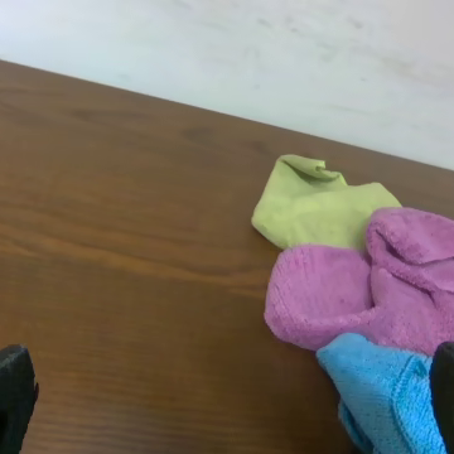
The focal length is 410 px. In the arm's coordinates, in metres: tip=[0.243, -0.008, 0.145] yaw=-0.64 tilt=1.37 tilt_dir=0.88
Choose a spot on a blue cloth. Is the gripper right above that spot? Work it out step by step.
Blue cloth: pixel (378, 373)
Spot straight below the gripper: below the picture
Error right in the picture ≈ 0.109 m
Error up in the picture ≈ 0.079 m
Picture right, in the arm's axes = (cos(yaw), sin(yaw)) = (cos(-0.64), sin(-0.64)) = (0.802, -0.597)
Picture up, in the arm's axes = (-sin(yaw), cos(yaw)) = (0.597, 0.802)
Move = error right × picture right + error up × picture up = 0.109 × (0.802, -0.597) + 0.079 × (0.597, 0.802) = (0.135, -0.002) m
New position = tip + move = (0.243, -0.008) + (0.135, -0.002) = (0.378, -0.010) m
Length of the move = √(0.135² + (-0.002)²) = 0.135 m
Lined up (within 0.02 m)? 0.135 ≥ 0.02, so no
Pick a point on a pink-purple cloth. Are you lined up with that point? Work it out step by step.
Pink-purple cloth: pixel (410, 291)
Spot straight below the gripper: below the picture
Error right in the picture ≈ 0.175 m
Error up in the picture ≈ 0.175 m
Picture right, in the arm's axes = (cos(yaw), sin(yaw)) = (cos(-0.64), sin(-0.64)) = (0.802, -0.597)
Picture up, in the arm's axes = (-sin(yaw), cos(yaw)) = (0.597, 0.802)
Move = error right × picture right + error up × picture up = 0.175 × (0.802, -0.597) + 0.175 × (0.597, 0.802) = (0.245, 0.036) m
New position = tip + move = (0.243, -0.008) + (0.245, 0.036) = (0.488, 0.028) m
Length of the move = √(0.245² + 0.036²) = 0.248 m
Lined up (within 0.02 m)? 0.248 ≥ 0.02, so no
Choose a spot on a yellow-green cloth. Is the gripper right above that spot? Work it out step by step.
Yellow-green cloth: pixel (314, 209)
Spot straight below the gripper: below the picture
Error right in the picture ≈ 0.114 m
Error up in the picture ≈ 0.276 m
Picture right, in the arm's axes = (cos(yaw), sin(yaw)) = (cos(-0.64), sin(-0.64)) = (0.802, -0.597)
Picture up, in the arm's axes = (-sin(yaw), cos(yaw)) = (0.597, 0.802)
Move = error right × picture right + error up × picture up = 0.114 × (0.802, -0.597) + 0.276 × (0.597, 0.802) = (0.256, 0.153) m
New position = tip + move = (0.243, -0.008) + (0.256, 0.153) = (0.499, 0.145) m
Length of the move = √(0.256² + 0.153²) = 0.298 m
Lined up (within 0.02 m)? 0.298 ≥ 0.02, so no
